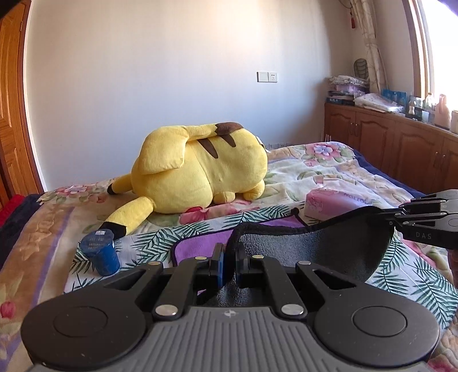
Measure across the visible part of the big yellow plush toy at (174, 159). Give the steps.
Real size ≈ 22.4 cm
Opposite edges: (165, 126), (188, 209)
Size in the image = sqrt((188 - 165)^2 + (209 - 126)^2) = 86 px
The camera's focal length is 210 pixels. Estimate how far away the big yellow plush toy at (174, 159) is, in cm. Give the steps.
Distance from the camera = focal length * real size / size in the image = 210 * 22.4 / 86 = 54.7 cm
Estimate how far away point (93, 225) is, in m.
0.493
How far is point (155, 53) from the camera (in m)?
1.161
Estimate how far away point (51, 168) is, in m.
1.244
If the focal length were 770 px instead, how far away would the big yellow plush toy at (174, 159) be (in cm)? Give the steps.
Distance from the camera = focal length * real size / size in the image = 770 * 22.4 / 86 = 200.6 cm
